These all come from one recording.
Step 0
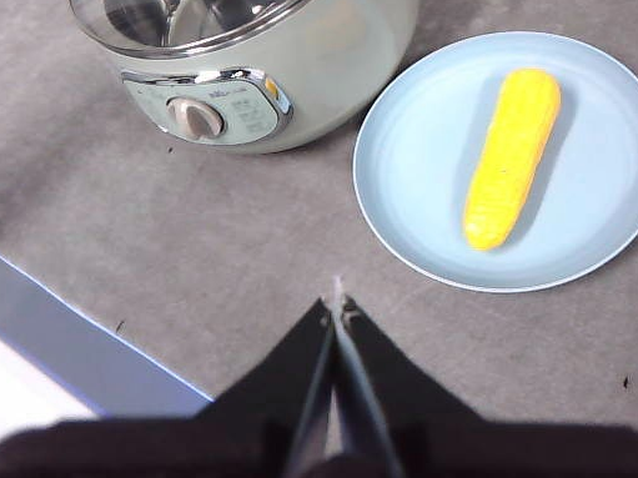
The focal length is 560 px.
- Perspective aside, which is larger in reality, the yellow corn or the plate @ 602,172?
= plate
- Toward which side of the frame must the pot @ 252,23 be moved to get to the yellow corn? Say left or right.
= right
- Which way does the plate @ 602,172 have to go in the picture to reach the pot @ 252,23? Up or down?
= up
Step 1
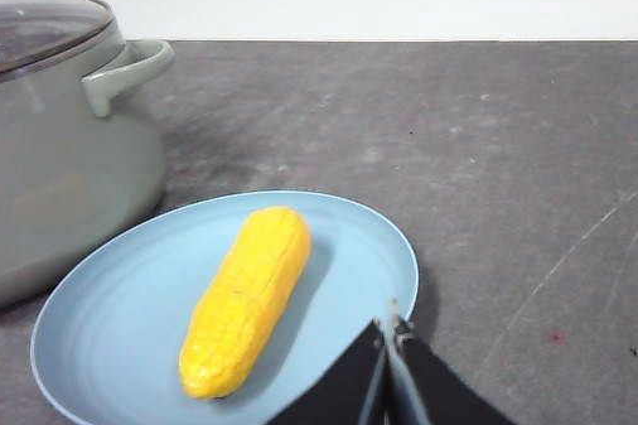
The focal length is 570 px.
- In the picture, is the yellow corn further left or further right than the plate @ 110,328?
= right
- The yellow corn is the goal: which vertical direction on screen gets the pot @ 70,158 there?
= down
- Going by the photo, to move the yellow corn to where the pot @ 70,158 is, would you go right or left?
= left
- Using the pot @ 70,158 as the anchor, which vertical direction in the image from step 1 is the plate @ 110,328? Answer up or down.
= down
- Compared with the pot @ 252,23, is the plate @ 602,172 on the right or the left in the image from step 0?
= right
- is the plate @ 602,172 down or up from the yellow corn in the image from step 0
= down
